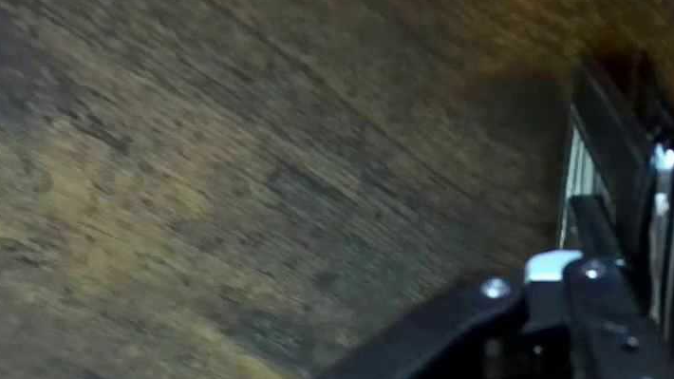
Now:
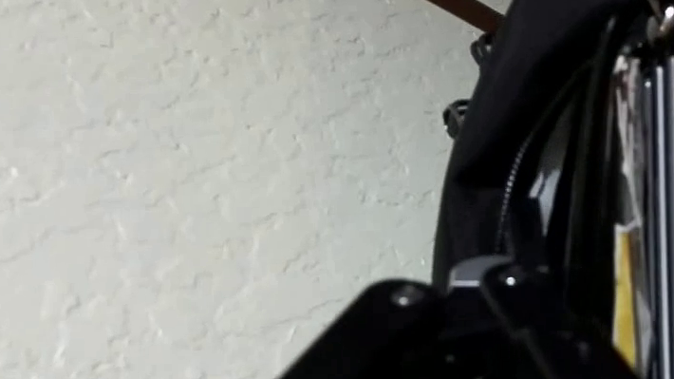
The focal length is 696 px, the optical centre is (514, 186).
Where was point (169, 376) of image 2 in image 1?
out of view
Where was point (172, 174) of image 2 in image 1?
out of view
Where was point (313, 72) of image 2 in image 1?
out of view
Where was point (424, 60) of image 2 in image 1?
out of view
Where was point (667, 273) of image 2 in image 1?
moved
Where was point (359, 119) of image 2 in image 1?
out of view
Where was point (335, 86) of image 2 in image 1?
out of view
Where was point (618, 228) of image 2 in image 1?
moved
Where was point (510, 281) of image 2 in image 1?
on the gripper
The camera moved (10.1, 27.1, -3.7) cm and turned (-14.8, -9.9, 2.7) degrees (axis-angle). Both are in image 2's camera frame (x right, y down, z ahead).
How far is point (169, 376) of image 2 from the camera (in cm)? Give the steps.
Match in image 1: out of view, so can't triangulate
Depth ~ 18.2 cm
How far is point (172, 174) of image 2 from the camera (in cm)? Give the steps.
Match in image 1: out of view, so can't triangulate
Depth ~ 22.7 cm
